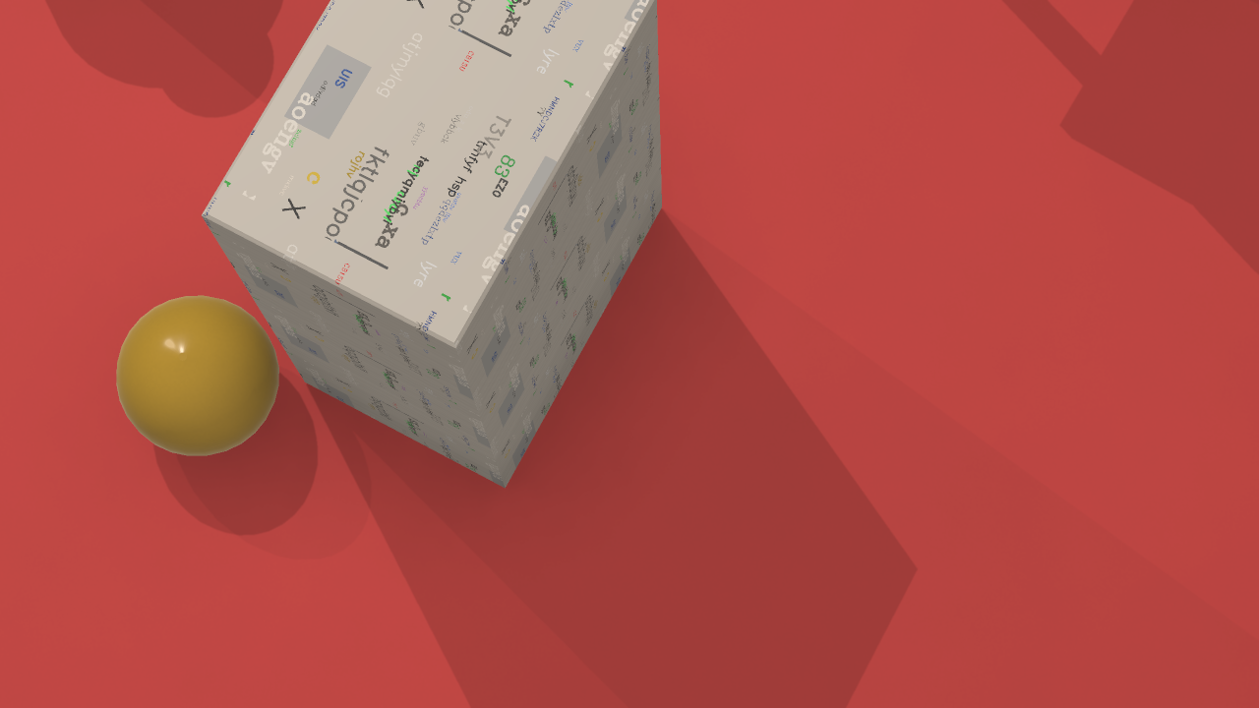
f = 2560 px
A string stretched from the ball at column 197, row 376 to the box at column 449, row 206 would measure 138 millimetres.
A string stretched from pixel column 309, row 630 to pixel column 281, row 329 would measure 93 millimetres.
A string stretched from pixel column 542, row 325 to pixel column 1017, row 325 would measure 149 millimetres.
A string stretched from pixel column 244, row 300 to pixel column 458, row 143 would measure 174 millimetres.
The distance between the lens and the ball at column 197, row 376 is 659 millimetres.
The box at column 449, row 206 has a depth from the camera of 548 millimetres.
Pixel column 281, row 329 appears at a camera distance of 637 millimetres.
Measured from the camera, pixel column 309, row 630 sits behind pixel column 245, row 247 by 128 millimetres.
